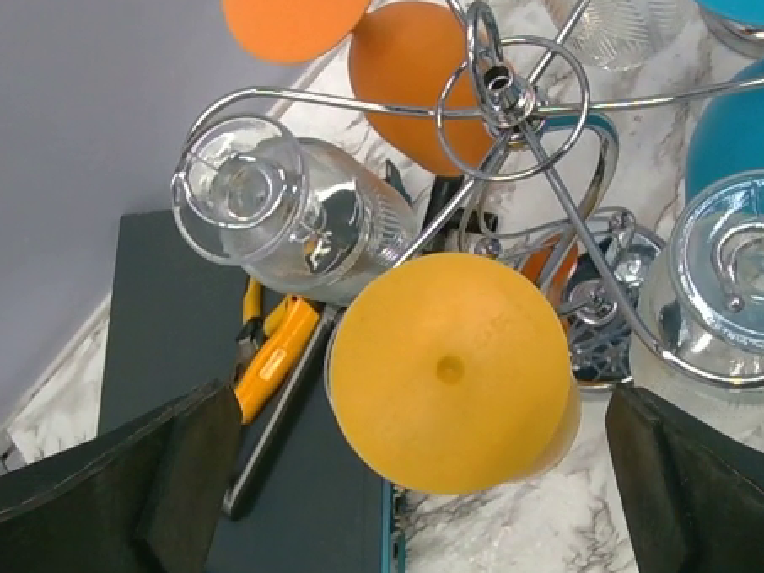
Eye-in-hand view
Input: Compared with the jaws, is the dark blue case at <294, 546> on the left or the right?
Output: left
Input: how much further forward from the fingertips to the dark blue case at <294, 546>
Answer in cm. Digits only.
Output: 11.5
